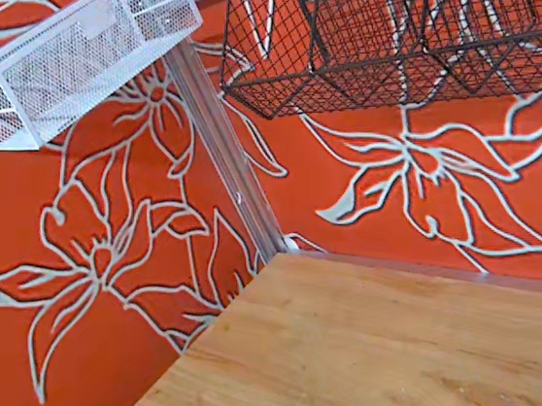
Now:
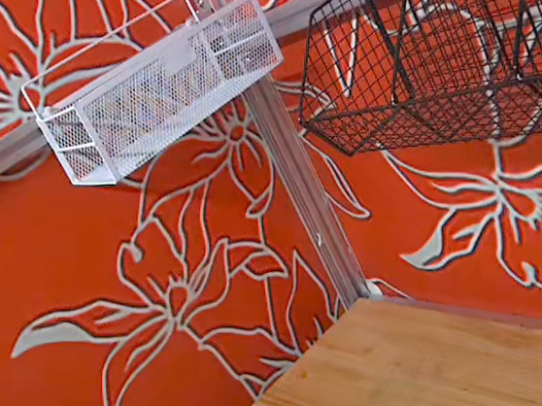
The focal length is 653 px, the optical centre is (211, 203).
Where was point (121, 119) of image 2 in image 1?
[41, 83]
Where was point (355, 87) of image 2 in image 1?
[273, 52]
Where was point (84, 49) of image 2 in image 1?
out of view
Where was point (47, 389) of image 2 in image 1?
out of view
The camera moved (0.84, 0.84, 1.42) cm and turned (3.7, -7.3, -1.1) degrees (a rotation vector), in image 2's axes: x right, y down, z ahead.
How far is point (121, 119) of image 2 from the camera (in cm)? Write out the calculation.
Match in image 1: (41, 83)
Lens distortion: small, but non-square pixels can throw off triangulation
Estimated depth: about 66.6 cm
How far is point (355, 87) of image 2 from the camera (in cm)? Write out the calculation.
Match in image 1: (273, 52)
Lens distortion: small, but non-square pixels can throw off triangulation
Estimated depth: about 77.5 cm
